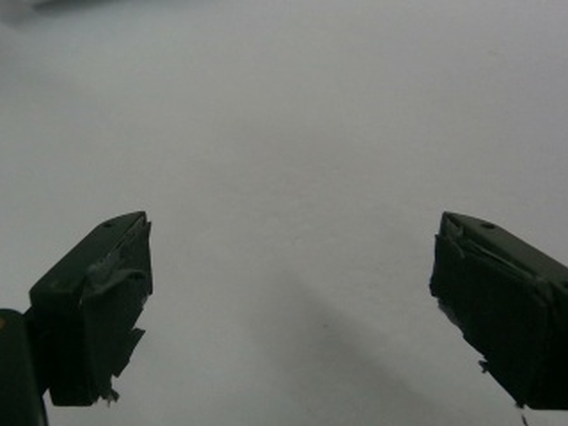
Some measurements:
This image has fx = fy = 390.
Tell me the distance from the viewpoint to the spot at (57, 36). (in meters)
0.217 m
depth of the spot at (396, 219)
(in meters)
0.166 m
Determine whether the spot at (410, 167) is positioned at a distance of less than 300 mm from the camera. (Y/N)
Y
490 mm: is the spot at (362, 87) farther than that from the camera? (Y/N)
N
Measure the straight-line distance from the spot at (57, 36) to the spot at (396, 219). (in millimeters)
215 mm
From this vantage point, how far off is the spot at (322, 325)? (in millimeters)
142 mm
